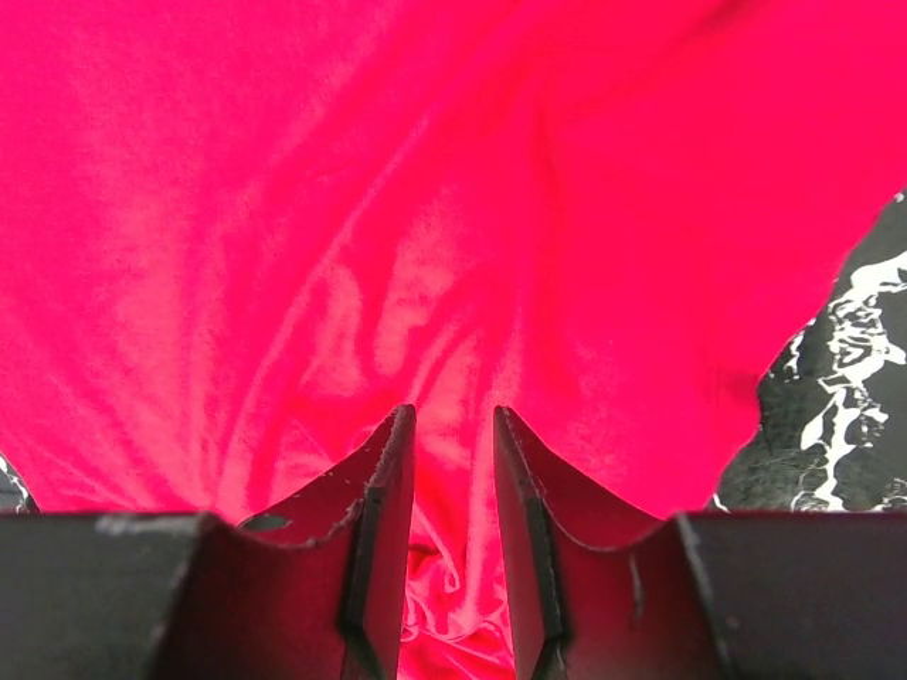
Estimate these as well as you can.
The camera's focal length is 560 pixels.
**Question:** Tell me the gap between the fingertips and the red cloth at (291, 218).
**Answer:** around 135 mm

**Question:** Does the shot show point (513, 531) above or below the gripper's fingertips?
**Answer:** below

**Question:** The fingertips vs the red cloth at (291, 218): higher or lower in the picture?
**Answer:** lower

